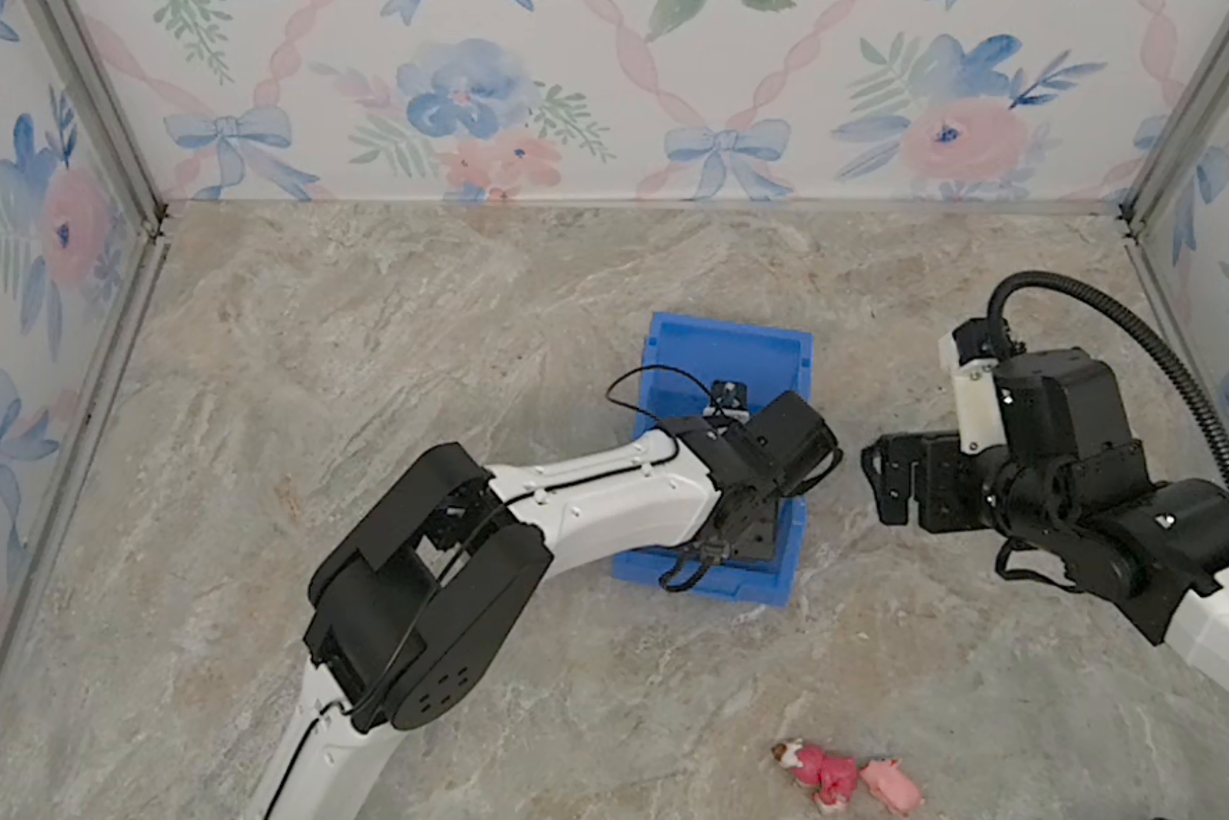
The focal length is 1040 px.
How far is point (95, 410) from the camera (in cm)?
109.6
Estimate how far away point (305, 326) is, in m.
1.119
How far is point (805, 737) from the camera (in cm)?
84.8
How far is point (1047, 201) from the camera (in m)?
1.260
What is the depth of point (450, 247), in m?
1.190
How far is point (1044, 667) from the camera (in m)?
0.888
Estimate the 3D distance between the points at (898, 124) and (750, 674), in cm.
63.4
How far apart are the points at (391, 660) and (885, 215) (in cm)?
87.7
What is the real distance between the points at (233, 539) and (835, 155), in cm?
77.5
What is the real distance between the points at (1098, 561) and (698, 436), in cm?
25.7
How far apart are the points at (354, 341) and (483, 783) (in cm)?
47.2
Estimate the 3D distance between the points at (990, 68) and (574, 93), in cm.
44.7
